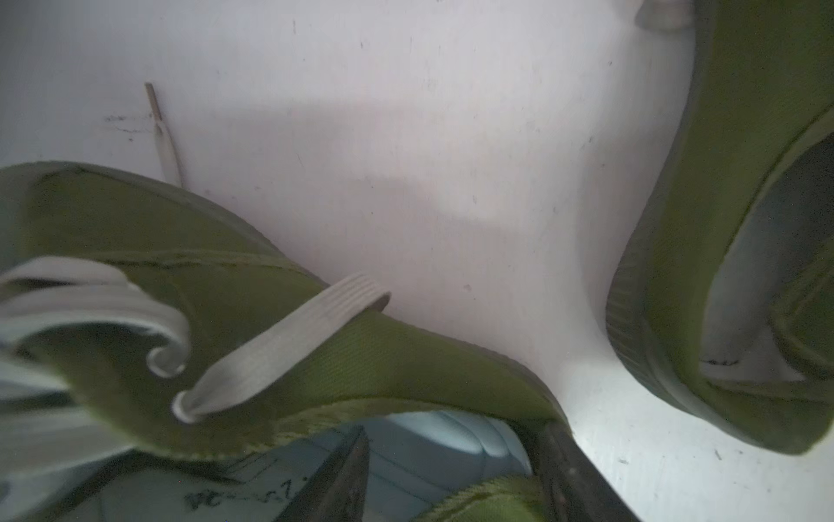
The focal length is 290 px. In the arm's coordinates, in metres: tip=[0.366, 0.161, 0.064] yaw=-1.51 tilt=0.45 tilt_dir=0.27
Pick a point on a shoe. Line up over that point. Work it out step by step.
Shoe: at (757, 144)
Where the gripper would land: (450, 375)
Gap right in the image ≈ 0.088 m
Gap up in the image ≈ 0.085 m
Image right, in the arm's axes = (cos(yaw), sin(yaw)) = (cos(-1.51), sin(-1.51)) = (0.061, -0.998)
Image up, in the arm's axes = (-sin(yaw), cos(yaw)) = (0.998, 0.061)
Move = gap right · image right + gap up · image up = 0.088 · (0.061, -0.998) + 0.085 · (0.998, 0.061) = (0.090, -0.083) m
Goal = tip + move = (0.366, 0.161) + (0.090, -0.083) = (0.456, 0.078) m
Distance to move = √(0.090² + (-0.083)²) = 0.122 m
Lined up already (within 0.02 m)? 0.122 ≥ 0.02, so no
